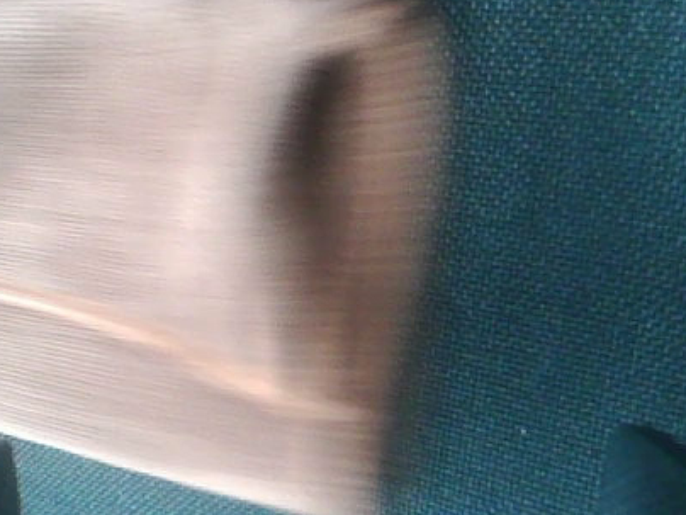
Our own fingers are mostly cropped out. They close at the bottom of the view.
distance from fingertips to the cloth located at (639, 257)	8.5 cm
